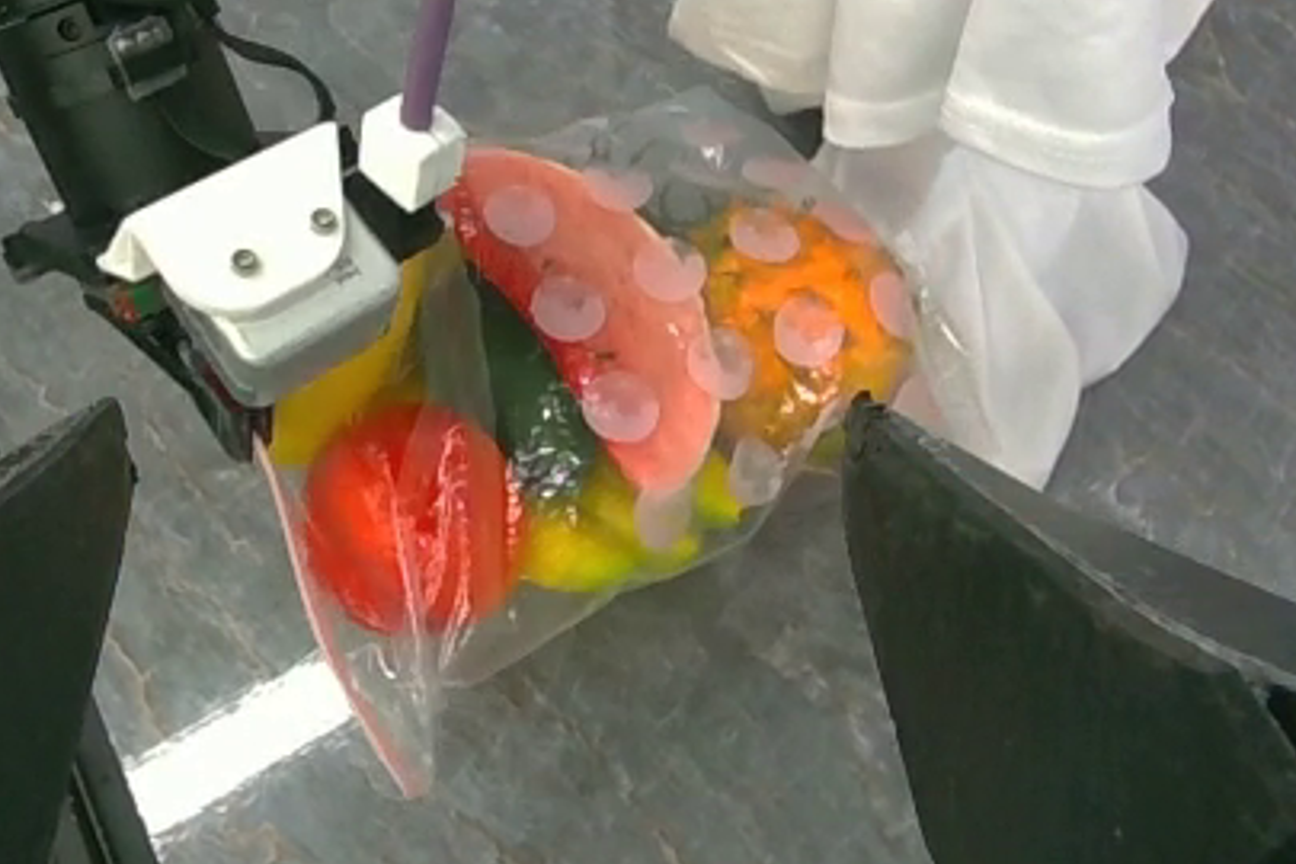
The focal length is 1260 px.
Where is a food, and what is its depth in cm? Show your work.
Location: (411, 484)
Edge pixels: (412, 404), (412, 625)
Size in pixels = 625 − 404 = 221 px
Real size ≈ 7.3 cm
Depth = focal length × real size / size in pixels = 1260 × 7.3 / 221 = 41.6 cm
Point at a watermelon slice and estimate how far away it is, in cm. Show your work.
Location: (609, 292)
Edge pixels: (509, 151), (712, 439)
Size in pixels = √((712 − 509)² + (439 − 151)²) = 352 px
Real size ≈ 13.0 cm
Depth = focal length × real size / size in pixels = 1260 × 13.0 / 352 = 46.5 cm
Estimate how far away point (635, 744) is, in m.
0.476
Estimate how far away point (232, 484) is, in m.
0.542
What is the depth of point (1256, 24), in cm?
64.4
